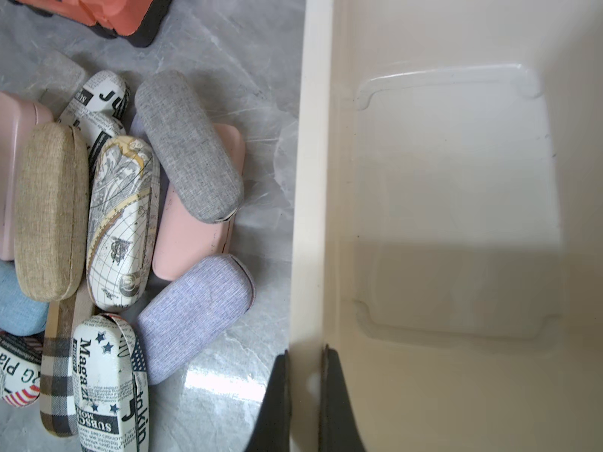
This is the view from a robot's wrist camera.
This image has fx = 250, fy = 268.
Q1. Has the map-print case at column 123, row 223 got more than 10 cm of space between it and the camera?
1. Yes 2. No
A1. 1. Yes

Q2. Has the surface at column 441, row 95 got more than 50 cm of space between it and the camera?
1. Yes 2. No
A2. 2. No

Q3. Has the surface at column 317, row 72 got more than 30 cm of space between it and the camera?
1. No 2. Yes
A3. 1. No

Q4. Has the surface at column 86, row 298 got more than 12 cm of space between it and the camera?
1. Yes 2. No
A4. 1. Yes

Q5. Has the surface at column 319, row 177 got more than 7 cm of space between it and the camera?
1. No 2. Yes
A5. 2. Yes

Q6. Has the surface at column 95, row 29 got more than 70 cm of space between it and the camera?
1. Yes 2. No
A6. 2. No

